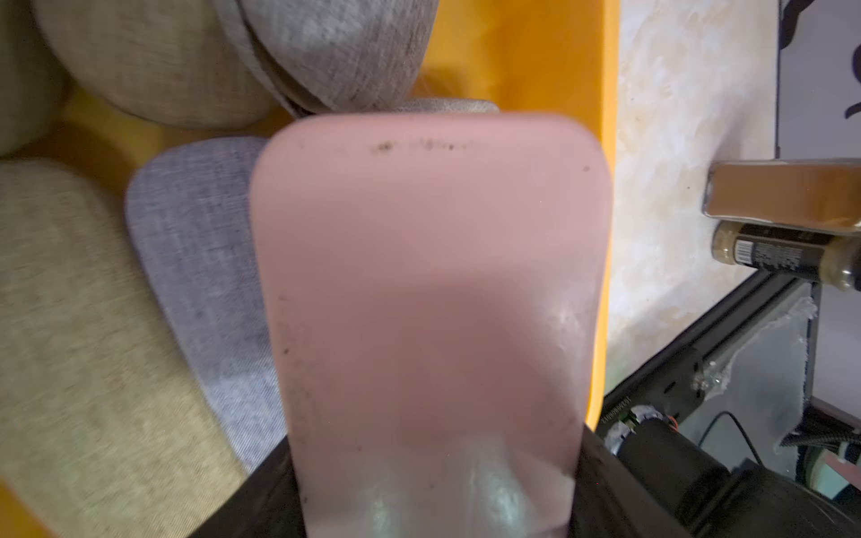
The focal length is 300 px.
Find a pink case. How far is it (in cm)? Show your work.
Location: (455, 382)
Opposite edges: (269, 326), (595, 325)
Span in the image = √((595 − 269)² + (326 − 325)²) = 326 px
Actual span ≈ 6.5 cm
Distance = focal length × actual span / span in the image = 300 × 6.5 / 326 = 6.0 cm
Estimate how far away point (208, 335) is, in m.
0.107
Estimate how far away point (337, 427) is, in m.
0.061
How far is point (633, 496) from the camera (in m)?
0.064
